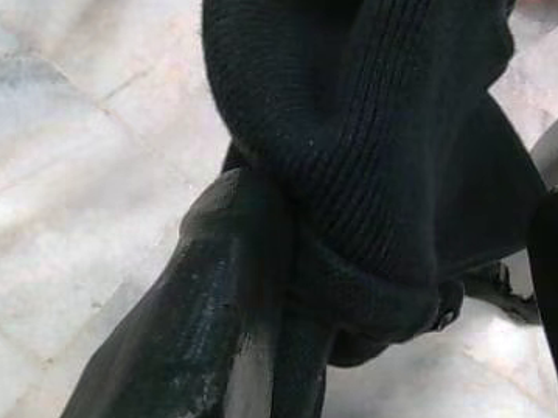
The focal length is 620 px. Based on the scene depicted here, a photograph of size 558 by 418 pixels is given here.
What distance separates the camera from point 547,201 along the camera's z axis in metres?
0.083

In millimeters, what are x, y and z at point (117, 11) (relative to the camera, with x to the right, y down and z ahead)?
(-219, -271, 879)

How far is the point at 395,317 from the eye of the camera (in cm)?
9.4

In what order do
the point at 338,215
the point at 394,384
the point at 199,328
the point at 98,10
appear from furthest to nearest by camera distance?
1. the point at 98,10
2. the point at 394,384
3. the point at 338,215
4. the point at 199,328

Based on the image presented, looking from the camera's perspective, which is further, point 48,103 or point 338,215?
point 48,103

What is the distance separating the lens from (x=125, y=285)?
2.485 ft

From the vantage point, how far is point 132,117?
828 millimetres

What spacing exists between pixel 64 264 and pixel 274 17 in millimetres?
720

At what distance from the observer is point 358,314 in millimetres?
93

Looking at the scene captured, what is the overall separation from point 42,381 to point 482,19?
2.381 ft

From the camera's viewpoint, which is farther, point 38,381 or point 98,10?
point 98,10

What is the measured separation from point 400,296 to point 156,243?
703 millimetres

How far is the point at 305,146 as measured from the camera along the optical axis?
3.33 inches

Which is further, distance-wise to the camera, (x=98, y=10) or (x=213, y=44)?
(x=98, y=10)

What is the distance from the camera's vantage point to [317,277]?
9.0cm

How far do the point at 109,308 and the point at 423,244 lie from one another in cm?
69.8

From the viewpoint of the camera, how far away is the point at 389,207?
86 millimetres

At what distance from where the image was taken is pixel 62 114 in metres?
0.824

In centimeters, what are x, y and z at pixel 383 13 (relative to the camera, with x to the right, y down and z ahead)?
(1.4, -2.6, 8.1)

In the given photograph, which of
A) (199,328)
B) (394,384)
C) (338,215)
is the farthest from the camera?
(394,384)

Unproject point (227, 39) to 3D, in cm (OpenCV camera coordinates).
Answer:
(-0.7, -2.4, 9.0)

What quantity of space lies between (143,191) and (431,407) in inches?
16.93

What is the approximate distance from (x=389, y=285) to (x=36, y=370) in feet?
2.327
